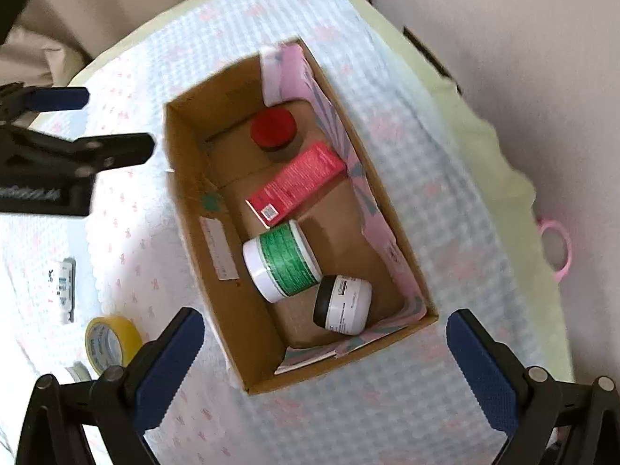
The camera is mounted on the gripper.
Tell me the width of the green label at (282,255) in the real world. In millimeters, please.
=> Around 32 millimeters across.
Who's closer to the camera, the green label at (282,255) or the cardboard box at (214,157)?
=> The green label is nearer.
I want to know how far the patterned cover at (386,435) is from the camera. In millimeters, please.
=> 257 millimeters or so.
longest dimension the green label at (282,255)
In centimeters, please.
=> close to 6.3 centimeters
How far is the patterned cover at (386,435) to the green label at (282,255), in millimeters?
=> Looks like 232 millimeters.
